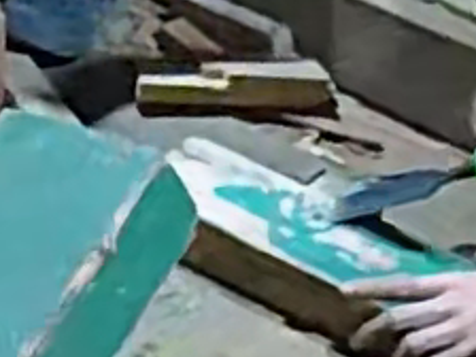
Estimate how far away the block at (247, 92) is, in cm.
138.8
